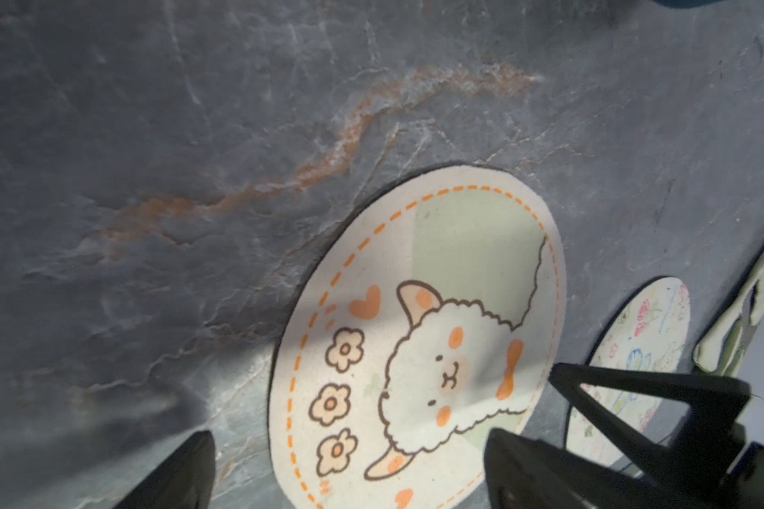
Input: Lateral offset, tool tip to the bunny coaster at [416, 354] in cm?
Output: right: 3.5
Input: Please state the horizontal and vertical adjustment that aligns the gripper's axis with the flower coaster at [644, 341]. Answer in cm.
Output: right: 24.5, then down: 7.0
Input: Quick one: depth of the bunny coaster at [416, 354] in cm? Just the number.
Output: 13.9
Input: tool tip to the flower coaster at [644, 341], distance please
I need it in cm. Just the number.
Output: 28.9
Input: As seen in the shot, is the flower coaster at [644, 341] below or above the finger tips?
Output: above
